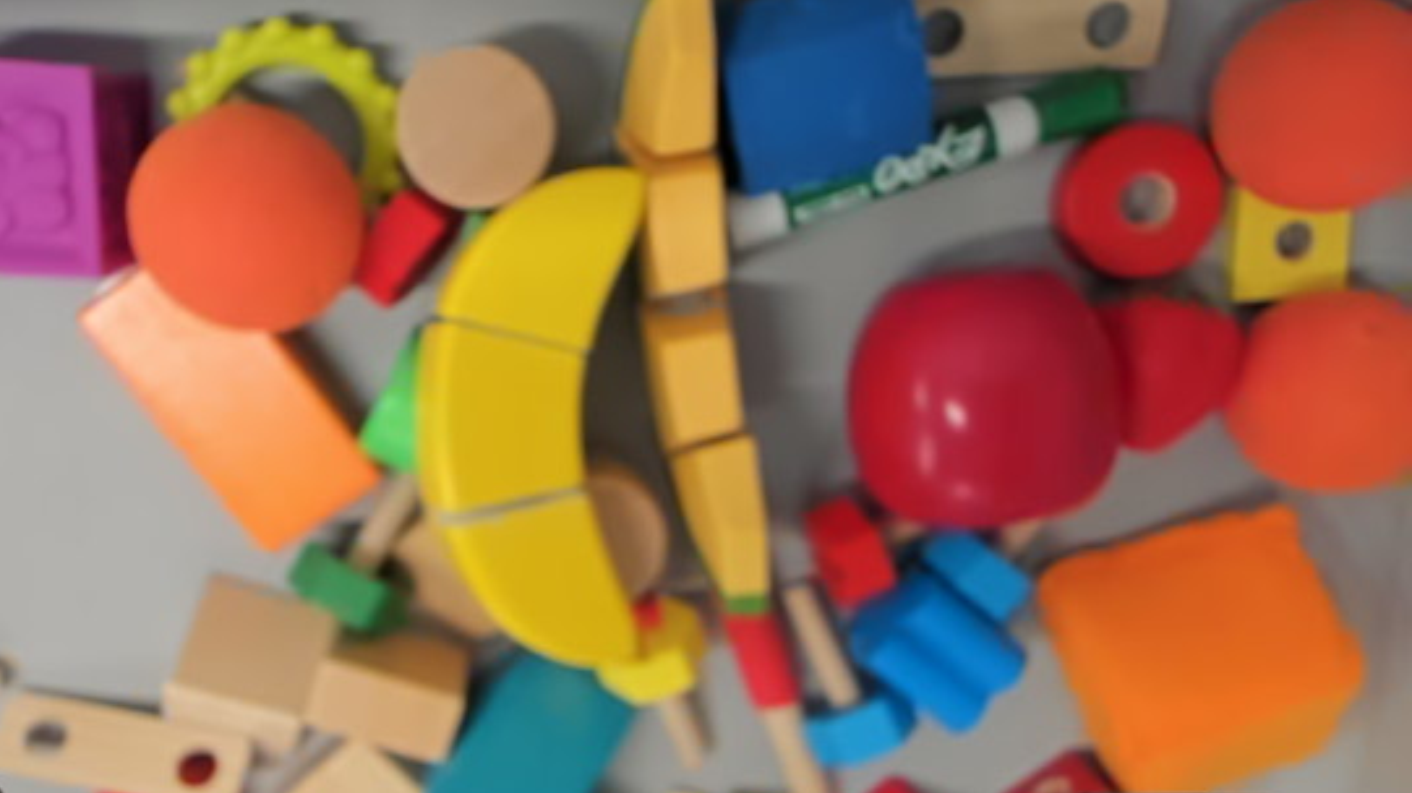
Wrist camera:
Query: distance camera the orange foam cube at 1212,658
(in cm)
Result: 41.7 centimeters
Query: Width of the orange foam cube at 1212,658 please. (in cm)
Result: 8.4 centimeters
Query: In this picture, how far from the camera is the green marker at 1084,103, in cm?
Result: 39.0 centimeters
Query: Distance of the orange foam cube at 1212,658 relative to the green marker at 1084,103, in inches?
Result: 6.9 inches
